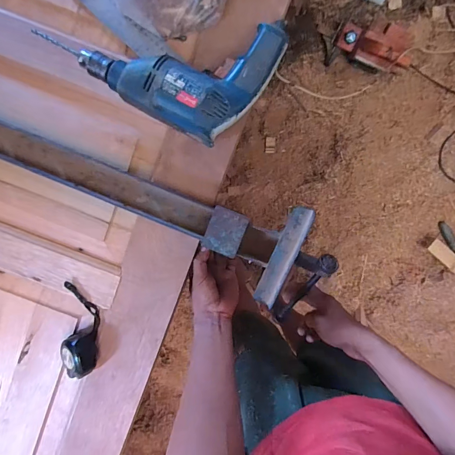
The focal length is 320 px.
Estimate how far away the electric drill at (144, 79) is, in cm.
42.9
